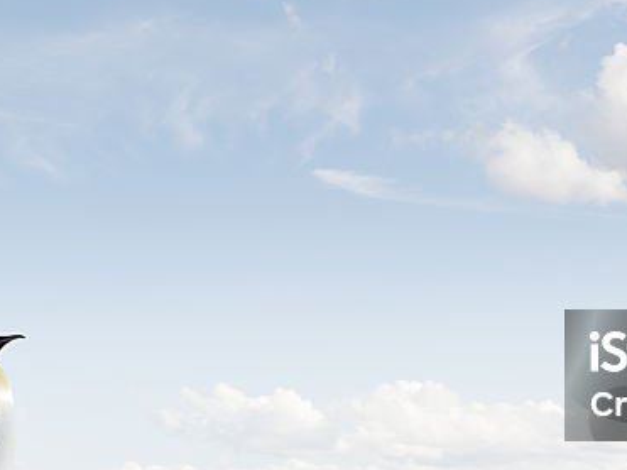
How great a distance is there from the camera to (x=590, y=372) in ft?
48.3

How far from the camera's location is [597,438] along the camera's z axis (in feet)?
48.0

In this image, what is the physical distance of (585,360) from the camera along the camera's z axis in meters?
14.8

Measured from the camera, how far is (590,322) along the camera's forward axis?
14.8m
